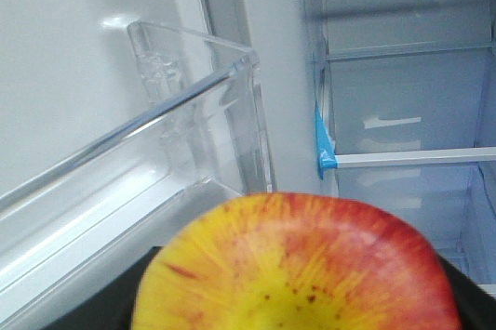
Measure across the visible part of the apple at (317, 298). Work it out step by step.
Physical size ≈ 5.8 cm
Edge pixels: (136, 298), (452, 298)
Size in pixels = 452 - 136 = 316 px
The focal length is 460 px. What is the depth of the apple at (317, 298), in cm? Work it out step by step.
Depth = focal length * physical size / size in pixels = 460 * 5.8 / 316 = 8.4 cm
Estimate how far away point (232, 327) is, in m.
0.08
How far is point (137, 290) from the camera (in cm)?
8.8
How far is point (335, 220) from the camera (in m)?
0.09
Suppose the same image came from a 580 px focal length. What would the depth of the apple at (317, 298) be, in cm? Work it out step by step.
Depth = focal length * physical size / size in pixels = 580 * 5.8 / 316 = 10.6 cm
